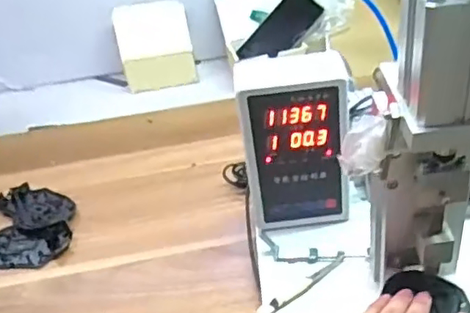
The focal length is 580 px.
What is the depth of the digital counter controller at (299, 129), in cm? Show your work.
Edge pixels: (290, 55), (288, 228)
True size ≈ 18.5 cm
Size in pixels = sqrt((290 - 288)^2 + (228 - 55)^2) = 173 px
Depth = focal length * true size / size in pixels = 580 * 18.5 / 173 = 62.0 cm
